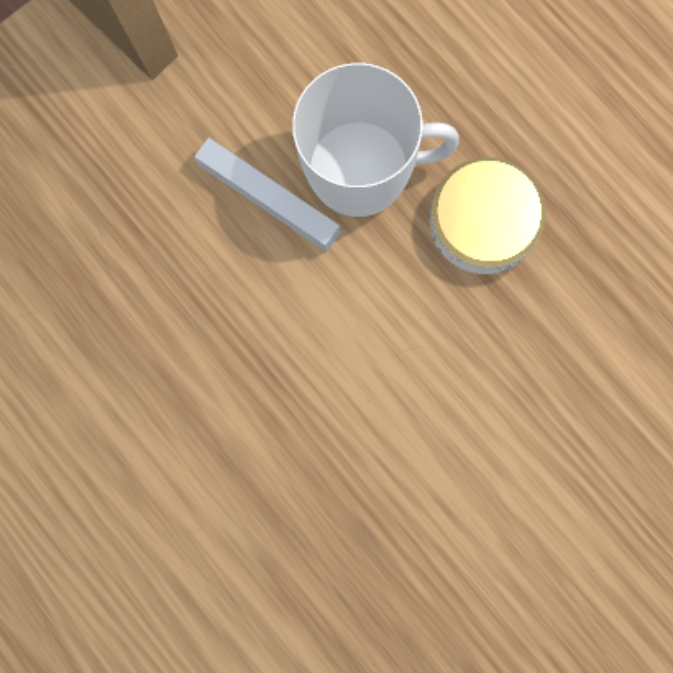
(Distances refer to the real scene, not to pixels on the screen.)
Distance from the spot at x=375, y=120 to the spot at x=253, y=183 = 10.8 cm
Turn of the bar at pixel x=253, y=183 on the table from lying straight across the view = 35 deg
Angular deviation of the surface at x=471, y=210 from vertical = 90 deg
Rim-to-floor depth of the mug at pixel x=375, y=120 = 10.2 cm
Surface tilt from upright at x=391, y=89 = 1 deg
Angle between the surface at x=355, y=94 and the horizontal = 87 deg
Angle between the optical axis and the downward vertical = 8 deg
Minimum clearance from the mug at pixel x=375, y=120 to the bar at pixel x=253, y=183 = 0.9 cm
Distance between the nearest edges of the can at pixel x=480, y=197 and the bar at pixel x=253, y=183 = 7.0 cm
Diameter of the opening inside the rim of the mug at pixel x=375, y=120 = 8.6 cm
